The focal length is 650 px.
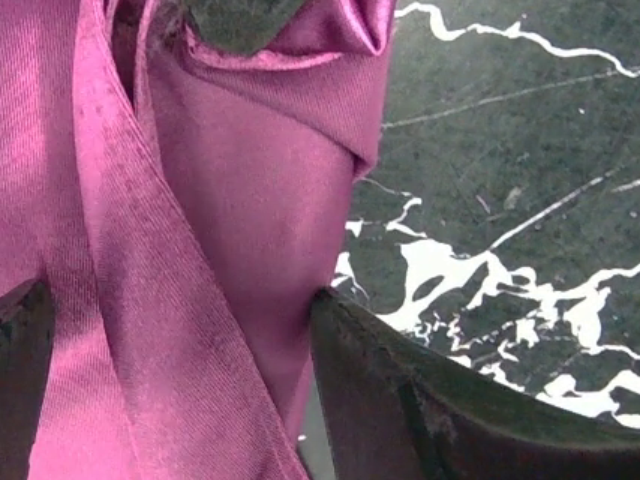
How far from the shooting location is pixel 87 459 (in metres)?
0.167

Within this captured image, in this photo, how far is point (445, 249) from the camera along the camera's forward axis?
171 mm

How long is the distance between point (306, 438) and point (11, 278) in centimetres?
9.6

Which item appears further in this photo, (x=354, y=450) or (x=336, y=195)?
(x=336, y=195)

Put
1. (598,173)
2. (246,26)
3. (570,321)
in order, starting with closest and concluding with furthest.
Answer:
(246,26) → (598,173) → (570,321)

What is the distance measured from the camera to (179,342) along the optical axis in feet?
0.452

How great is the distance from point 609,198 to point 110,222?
4.89 inches

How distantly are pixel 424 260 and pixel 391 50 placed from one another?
0.179 ft

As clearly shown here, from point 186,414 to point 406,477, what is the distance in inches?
2.78

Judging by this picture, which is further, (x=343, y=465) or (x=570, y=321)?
(x=570, y=321)

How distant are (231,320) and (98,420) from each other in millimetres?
54

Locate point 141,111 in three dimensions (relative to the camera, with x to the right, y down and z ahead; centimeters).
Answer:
(-3.4, -2.5, 12.1)

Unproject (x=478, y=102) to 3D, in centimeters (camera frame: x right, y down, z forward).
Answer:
(3.5, -3.1, 15.4)

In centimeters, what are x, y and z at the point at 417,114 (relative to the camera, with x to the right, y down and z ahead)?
(2.1, -2.8, 15.1)

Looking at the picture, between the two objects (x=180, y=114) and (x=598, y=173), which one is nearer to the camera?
(x=180, y=114)

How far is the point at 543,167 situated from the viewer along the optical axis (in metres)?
0.167

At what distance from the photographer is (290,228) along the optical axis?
0.470 ft

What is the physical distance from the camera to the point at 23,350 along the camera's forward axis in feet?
0.380

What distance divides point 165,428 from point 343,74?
8.8 cm

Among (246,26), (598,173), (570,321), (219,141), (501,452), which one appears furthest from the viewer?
(570,321)

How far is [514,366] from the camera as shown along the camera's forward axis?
0.646 feet

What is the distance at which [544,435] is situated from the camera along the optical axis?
71 mm

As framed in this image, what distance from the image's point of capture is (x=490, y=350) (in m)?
0.192
